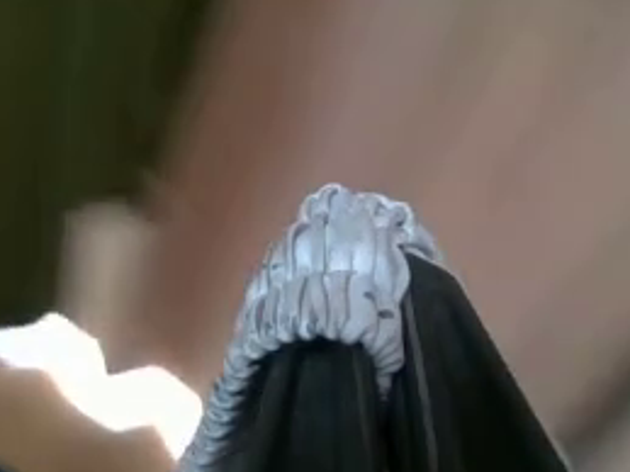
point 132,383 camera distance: 37 in.
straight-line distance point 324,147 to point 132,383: 17 in.
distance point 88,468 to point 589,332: 22 in.
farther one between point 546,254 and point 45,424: Point 45,424.
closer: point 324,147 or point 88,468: Point 324,147.
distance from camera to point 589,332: 28 in.
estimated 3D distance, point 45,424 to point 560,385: 22 in.
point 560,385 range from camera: 30 in.
